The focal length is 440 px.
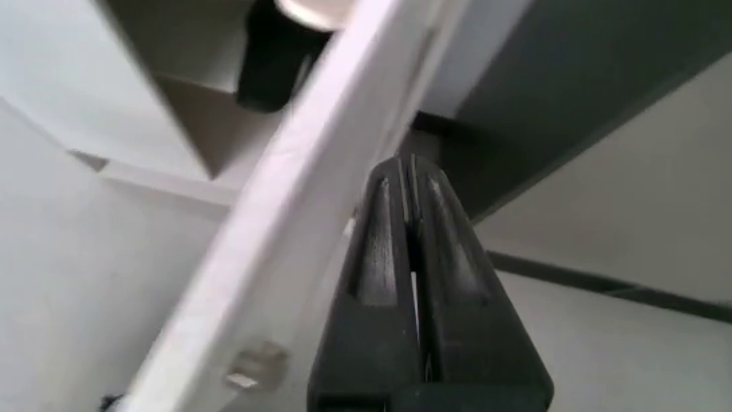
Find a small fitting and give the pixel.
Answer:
[257, 360]

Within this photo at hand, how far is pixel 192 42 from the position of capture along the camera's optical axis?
63.1cm

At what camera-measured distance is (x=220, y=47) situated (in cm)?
62.8

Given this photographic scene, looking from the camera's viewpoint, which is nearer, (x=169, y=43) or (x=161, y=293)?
(x=169, y=43)

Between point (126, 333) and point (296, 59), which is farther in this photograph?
point (126, 333)

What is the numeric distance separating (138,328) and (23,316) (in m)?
0.221

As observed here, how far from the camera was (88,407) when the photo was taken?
850 mm

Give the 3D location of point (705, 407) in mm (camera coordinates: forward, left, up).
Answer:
(1017, -797, -474)

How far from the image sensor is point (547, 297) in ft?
3.335

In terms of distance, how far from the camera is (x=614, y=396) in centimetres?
99.6

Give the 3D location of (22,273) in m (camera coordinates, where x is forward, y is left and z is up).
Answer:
(0.884, 0.690, -0.136)

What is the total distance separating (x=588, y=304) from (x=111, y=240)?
106.9cm

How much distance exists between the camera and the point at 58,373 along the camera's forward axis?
0.863m

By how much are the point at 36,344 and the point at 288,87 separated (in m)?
0.738

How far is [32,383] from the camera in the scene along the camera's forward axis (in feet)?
2.812

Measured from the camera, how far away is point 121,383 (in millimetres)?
868

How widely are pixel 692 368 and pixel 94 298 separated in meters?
1.346
